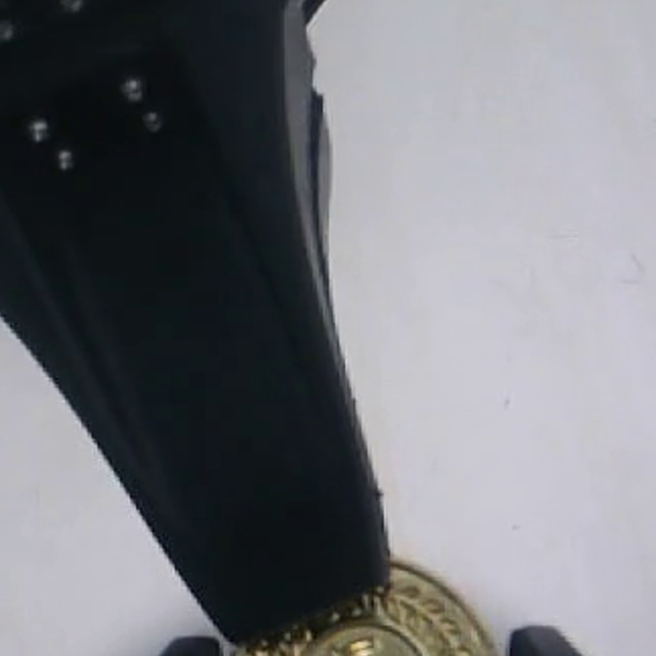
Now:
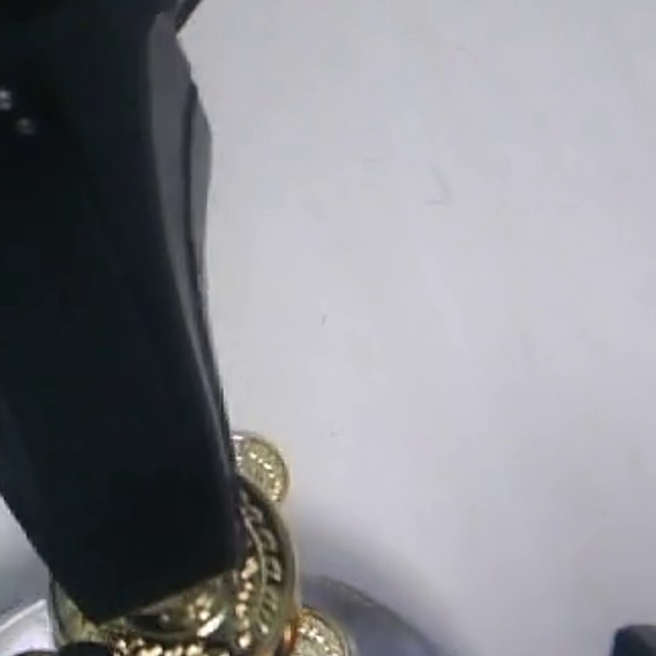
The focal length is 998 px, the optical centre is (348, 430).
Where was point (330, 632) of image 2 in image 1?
out of view
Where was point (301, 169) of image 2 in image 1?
[489, 249]
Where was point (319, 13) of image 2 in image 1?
[513, 90]
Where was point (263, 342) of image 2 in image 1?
[442, 426]
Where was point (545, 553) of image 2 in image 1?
out of view
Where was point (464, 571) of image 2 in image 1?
out of view
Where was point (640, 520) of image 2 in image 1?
out of view
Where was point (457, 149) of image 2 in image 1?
out of view
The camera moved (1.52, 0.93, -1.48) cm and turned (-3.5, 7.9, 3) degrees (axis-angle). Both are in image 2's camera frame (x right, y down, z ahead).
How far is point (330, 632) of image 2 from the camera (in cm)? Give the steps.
Match in image 1: out of view, so can't triangulate
Depth by eye ≈ 32.2 cm
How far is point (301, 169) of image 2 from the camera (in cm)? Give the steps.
Match in image 1: (489, 249)
Lens distortion: small
Corrected for the turn = (489, 249) rotated by (3.5, -7.9, -3) degrees = (340, 184)
Parallax in x = 340 - 301 = 39 px
Pixels from centre = 340 - 348 = -8 px
Depth = (focal length * move right - pixels from centre * move ahead) / parallax = (998 * 1.52 - (-8) * (-1.48)) / 39 = (1516.96 - 11.84) / 39 = 1505.12 / 39 = 38.6 cm
